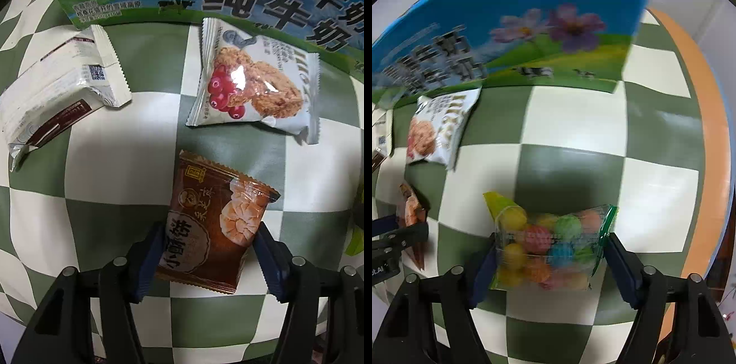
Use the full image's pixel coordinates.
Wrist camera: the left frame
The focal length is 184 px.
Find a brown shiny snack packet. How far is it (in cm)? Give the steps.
Location: (216, 228)
Edges: (168, 213), (253, 239)
Span in the image = √((253 − 168)² + (239 − 213)²) = 89 px
Physical span ≈ 4.9 cm
Depth = focal length × physical span / span in the image = 184 × 4.9 / 89 = 10.1 cm
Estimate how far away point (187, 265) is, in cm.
9.9
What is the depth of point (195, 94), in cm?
11.0
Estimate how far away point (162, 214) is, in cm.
11.2
